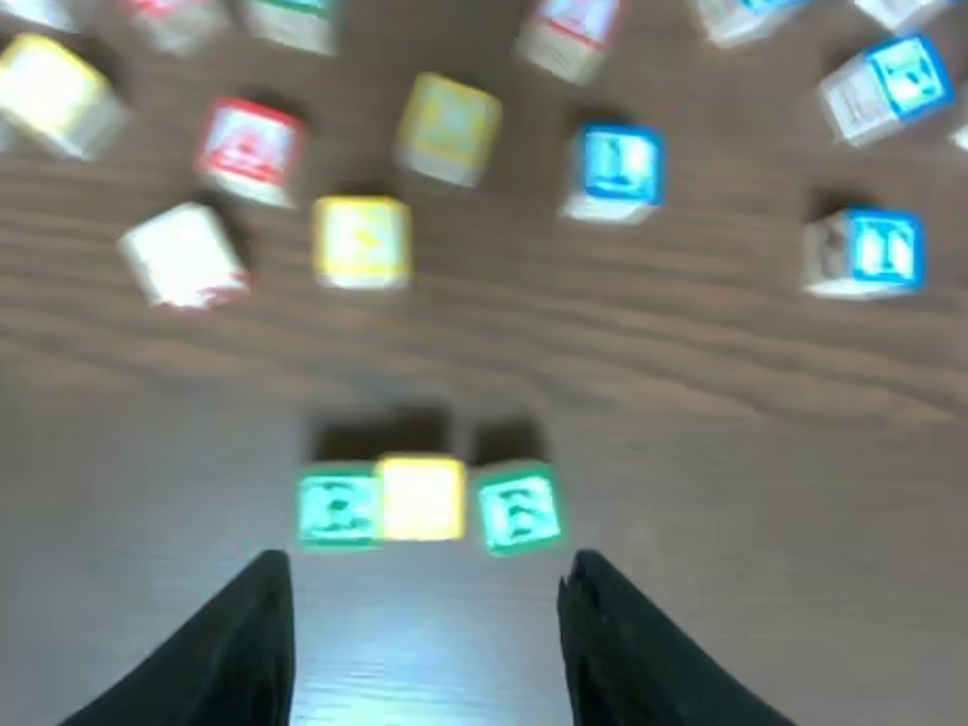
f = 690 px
| estimated width of the yellow cube seen at <421, 477> | 3 centimetres |
